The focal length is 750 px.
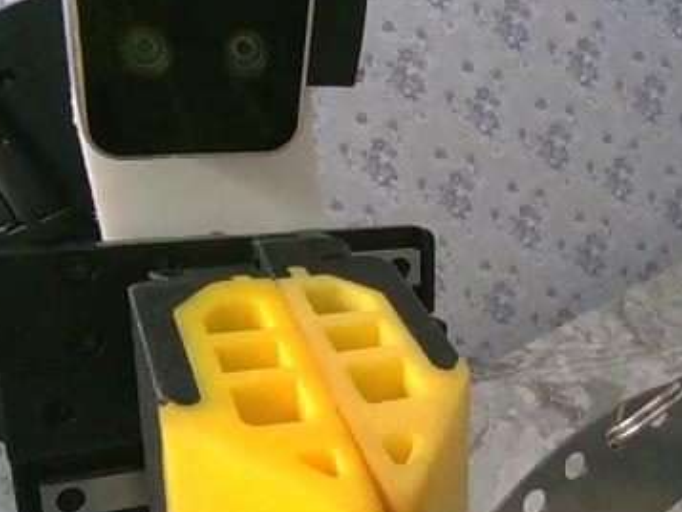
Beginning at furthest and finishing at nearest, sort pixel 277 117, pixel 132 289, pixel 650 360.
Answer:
pixel 650 360, pixel 277 117, pixel 132 289

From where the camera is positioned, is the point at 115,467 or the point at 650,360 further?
the point at 650,360

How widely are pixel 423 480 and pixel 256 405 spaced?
2.9 centimetres

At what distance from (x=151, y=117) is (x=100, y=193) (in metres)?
0.021

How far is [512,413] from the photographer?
659 mm

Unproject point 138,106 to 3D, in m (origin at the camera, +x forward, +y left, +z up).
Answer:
(0.151, 0.039, 0.029)

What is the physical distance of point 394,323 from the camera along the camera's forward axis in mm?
133

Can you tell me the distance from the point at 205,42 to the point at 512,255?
681mm

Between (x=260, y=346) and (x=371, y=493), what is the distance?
37 mm

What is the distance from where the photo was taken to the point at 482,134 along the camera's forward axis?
760mm

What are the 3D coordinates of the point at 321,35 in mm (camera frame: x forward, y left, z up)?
(156, 4, 44)

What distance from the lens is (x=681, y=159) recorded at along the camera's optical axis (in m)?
0.806

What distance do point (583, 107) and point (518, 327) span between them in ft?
0.797

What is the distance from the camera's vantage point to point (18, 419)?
15.2 centimetres

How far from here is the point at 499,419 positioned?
659 mm

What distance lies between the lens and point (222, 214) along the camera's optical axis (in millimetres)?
170

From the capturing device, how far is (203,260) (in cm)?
16.0

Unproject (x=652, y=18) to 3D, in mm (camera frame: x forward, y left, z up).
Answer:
(764, -320, 244)

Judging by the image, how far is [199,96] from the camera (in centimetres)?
15.4

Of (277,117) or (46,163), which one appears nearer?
(277,117)

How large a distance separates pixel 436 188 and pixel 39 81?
582mm

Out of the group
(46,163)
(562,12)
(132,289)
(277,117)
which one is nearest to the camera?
(132,289)

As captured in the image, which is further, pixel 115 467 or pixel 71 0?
pixel 115 467
